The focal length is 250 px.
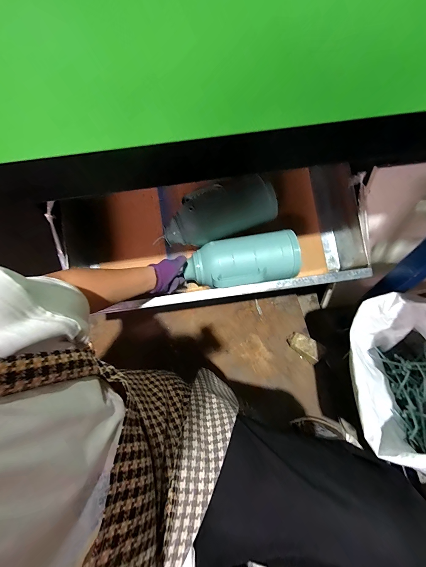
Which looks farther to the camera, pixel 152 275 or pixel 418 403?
pixel 418 403

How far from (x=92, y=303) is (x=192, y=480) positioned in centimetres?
33.9

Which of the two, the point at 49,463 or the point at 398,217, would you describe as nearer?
the point at 49,463

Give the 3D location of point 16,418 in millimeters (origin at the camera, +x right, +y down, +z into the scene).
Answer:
(-130, 90, 168)

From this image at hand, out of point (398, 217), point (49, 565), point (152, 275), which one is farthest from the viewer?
point (398, 217)

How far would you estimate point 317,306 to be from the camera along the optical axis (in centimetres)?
115.4

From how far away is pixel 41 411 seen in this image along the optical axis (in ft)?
0.60

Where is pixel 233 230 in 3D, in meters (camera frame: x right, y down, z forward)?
(0.065, -0.172, 0.817)

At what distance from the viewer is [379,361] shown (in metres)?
0.78

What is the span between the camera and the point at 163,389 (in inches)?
16.84

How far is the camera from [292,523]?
36.2 centimetres

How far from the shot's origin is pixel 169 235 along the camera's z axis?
0.81 m

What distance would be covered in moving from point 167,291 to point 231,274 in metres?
0.19

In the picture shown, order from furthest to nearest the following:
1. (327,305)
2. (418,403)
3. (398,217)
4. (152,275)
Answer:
(327,305), (398,217), (418,403), (152,275)

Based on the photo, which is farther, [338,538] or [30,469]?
[338,538]

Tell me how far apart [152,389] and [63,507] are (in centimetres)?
23.1

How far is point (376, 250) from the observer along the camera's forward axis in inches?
35.78

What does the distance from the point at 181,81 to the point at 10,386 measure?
17.36 inches

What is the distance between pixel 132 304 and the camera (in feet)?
2.33

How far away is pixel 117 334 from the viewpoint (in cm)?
95.9

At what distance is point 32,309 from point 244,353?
783mm

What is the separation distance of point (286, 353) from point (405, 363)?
1.145ft

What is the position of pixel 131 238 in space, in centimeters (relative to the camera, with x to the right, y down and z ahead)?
(-28.9, -15.9, 89.5)
